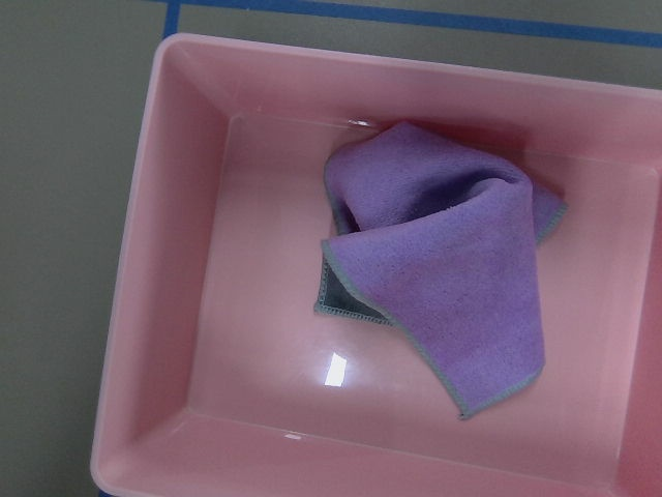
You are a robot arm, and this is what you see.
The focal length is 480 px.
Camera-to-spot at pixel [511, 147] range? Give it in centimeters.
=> About 33.2cm.
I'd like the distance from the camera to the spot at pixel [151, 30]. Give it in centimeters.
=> About 35.9cm.
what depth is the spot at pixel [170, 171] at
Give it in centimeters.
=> About 27.8cm.
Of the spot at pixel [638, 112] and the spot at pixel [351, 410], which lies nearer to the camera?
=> The spot at pixel [638, 112].
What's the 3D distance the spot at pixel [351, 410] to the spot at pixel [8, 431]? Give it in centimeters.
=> About 26.0cm.
